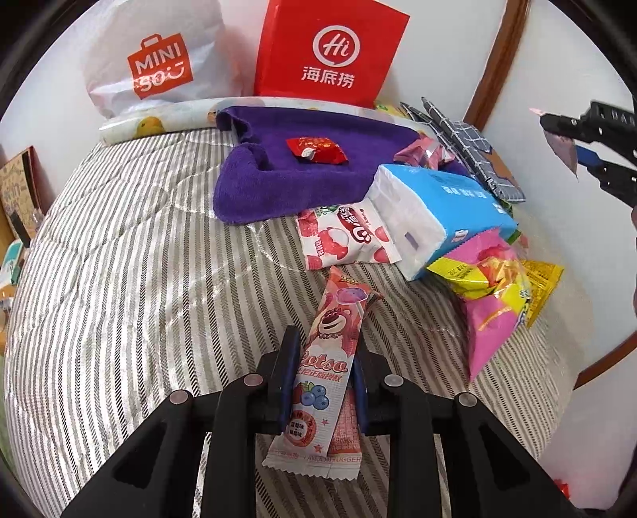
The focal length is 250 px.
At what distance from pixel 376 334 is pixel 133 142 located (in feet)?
1.279

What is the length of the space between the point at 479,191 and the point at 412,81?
20.19 inches

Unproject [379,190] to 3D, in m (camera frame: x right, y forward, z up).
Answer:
(0.048, 0.196, 0.068)

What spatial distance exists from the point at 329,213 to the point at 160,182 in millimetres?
178

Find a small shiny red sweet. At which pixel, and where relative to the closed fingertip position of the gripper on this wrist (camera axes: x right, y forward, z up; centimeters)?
(316,149), offset (-0.8, 11.9, 17.0)

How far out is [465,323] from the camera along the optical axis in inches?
6.80

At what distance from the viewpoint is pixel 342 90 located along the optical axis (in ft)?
1.179

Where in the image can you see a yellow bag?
(541, 283)

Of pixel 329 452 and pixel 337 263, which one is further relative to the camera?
pixel 337 263

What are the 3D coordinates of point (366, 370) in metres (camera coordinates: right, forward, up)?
(0.016, 0.087, -0.038)

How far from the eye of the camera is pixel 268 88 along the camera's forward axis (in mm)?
323

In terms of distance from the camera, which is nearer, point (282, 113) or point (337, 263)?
point (337, 263)

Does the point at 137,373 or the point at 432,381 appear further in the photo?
the point at 432,381

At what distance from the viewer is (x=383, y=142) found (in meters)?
0.372

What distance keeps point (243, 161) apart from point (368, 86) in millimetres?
357

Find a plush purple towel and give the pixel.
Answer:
(299, 167)

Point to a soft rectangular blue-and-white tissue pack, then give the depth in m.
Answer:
(438, 215), 0.153 m

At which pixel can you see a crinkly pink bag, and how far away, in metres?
(489,311), 0.129 metres

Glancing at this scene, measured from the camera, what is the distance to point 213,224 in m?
0.177

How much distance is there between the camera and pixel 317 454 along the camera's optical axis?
7.6 centimetres

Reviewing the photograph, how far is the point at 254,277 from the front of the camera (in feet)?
0.511

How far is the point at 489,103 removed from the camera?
523 mm
